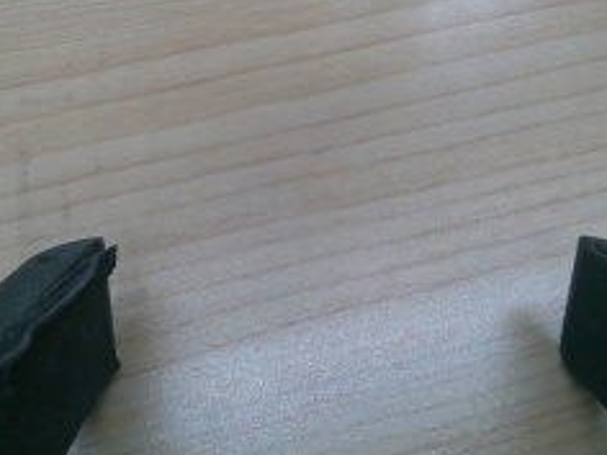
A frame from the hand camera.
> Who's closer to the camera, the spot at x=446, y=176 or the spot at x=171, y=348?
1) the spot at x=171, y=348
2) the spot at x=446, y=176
1) the spot at x=171, y=348
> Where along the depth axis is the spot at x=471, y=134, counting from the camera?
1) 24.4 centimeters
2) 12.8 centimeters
2) 12.8 centimeters
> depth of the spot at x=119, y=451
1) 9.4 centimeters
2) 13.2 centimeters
1) 9.4 centimeters
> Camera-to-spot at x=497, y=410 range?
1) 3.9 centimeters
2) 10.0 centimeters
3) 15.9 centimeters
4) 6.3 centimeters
2) 10.0 centimeters
